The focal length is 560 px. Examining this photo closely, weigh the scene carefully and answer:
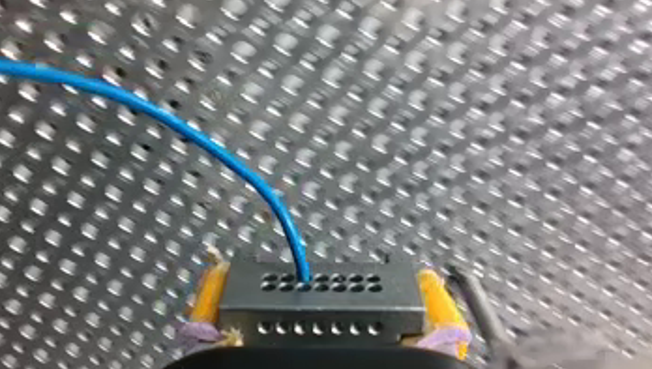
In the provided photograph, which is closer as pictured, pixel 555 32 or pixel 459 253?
pixel 555 32

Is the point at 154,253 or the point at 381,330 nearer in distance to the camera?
the point at 381,330

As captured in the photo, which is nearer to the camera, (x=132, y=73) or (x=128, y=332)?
(x=132, y=73)

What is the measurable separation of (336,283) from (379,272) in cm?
1.0

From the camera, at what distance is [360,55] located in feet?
0.89

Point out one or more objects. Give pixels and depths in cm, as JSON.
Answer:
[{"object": "connector", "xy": [321, 283], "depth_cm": 11.7}]

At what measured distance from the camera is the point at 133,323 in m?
0.33

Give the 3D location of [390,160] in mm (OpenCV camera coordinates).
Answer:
(34, -13, 298)

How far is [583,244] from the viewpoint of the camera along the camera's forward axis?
338 millimetres

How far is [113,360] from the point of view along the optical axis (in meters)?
0.35

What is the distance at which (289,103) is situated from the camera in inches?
10.95

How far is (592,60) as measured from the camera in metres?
0.28

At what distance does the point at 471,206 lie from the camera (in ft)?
1.04

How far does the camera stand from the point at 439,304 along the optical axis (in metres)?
0.12

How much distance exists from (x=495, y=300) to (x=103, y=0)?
0.27 meters

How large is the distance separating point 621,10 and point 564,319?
0.633ft

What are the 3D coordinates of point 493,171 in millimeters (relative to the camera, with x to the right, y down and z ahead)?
(90, -7, 306)

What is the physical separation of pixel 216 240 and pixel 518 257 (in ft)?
0.58
